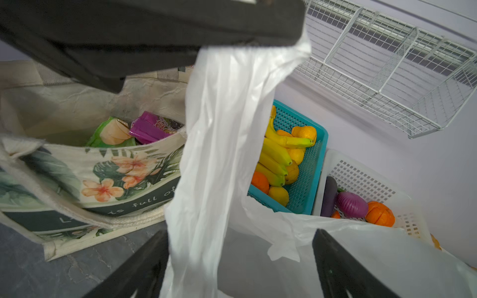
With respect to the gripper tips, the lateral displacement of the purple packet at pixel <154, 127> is six inches to the left.
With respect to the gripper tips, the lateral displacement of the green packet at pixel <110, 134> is eight inches to the left.
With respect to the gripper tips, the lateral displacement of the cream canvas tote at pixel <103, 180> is six inches to the left.
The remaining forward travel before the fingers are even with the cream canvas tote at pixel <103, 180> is four inches.
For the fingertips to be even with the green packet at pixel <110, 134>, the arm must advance seven inches.
